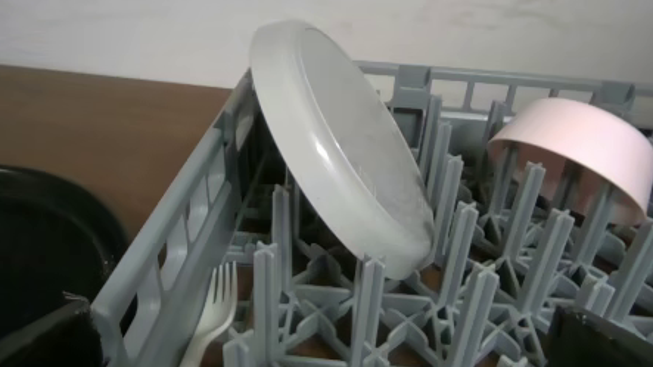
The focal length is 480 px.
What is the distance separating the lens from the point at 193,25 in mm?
602

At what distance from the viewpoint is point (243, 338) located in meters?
0.187

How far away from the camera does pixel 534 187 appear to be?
12.67 inches

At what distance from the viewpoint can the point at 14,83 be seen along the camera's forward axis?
2.050ft

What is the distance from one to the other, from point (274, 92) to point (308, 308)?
136 millimetres

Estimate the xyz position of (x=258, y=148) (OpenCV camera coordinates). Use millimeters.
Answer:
(-60, -31, 420)

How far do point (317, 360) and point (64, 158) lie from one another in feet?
1.150

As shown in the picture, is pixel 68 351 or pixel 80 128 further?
pixel 80 128

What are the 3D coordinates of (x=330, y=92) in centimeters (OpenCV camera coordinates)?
(0.3, -5.3, 27.5)

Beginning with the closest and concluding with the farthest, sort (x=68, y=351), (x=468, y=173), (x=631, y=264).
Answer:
(x=68, y=351)
(x=631, y=264)
(x=468, y=173)

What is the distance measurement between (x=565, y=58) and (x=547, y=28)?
0.141 feet

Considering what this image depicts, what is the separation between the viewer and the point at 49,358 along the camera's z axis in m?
0.079

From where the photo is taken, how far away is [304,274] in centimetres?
32.7

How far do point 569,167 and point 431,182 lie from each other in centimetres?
10.1

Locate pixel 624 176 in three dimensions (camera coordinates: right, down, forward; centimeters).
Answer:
(19.1, -0.5, 30.5)

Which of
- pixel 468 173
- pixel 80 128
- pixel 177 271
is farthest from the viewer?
pixel 80 128

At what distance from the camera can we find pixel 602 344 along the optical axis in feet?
0.262

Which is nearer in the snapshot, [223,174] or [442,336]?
[442,336]

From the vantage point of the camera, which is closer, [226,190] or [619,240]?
[226,190]

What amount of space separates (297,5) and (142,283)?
1.433 ft

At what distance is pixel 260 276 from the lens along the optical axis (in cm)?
23.7

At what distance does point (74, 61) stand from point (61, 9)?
0.232ft

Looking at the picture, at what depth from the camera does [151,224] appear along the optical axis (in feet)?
0.761
